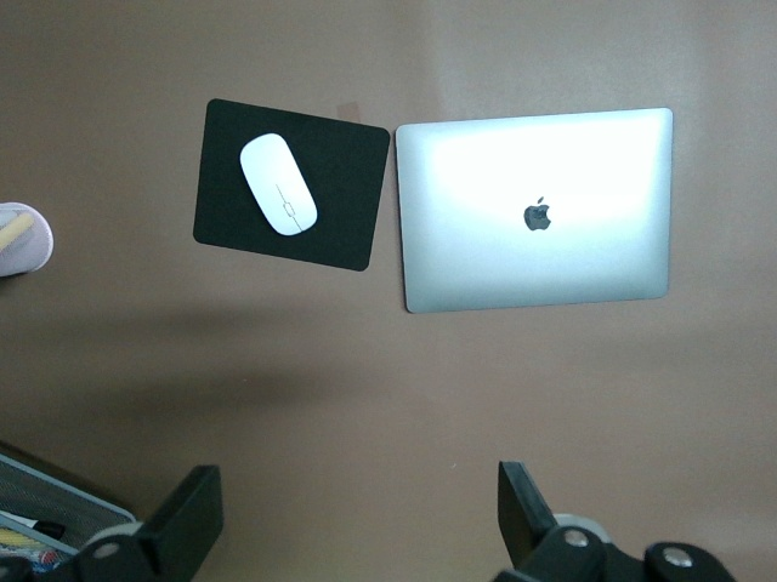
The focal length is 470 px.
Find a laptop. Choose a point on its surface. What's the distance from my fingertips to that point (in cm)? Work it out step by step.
Where the fingertips would meet: pixel (362, 473), depth ~ 16.4 cm
Laptop: pixel (527, 211), depth ~ 52.9 cm
Forward = object depth - fingertip depth = 52.9 - 16.4 = 36.5 cm
Right of the fingertips ~ 16.3 cm
Down from the fingertips ~ -15.8 cm
Total distance = sqrt(forward**2 + right**2 + down**2) = sqrt(36.5**2 + 16.3**2 + (-15.8)**2) = 43.0 cm
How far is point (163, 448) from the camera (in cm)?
58.8
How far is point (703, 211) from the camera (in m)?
0.531
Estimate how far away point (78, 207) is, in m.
0.539
